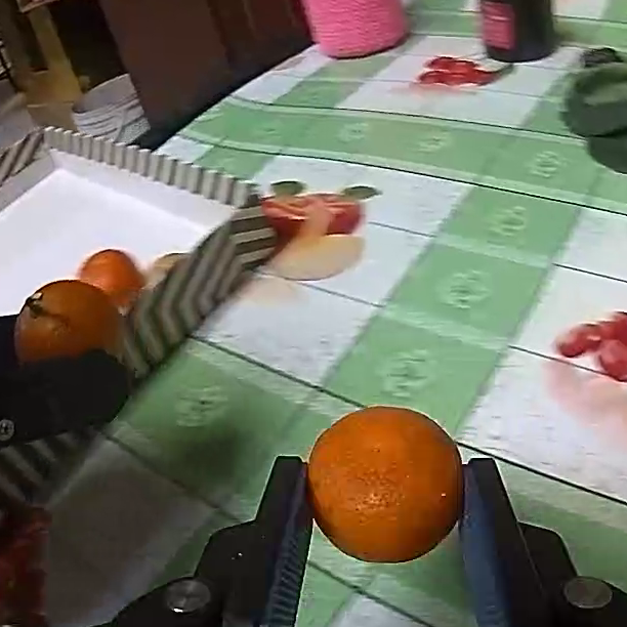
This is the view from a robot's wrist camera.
width of the brighter orange = 1.1 inches.
depth of the brighter orange = 4.3 inches.
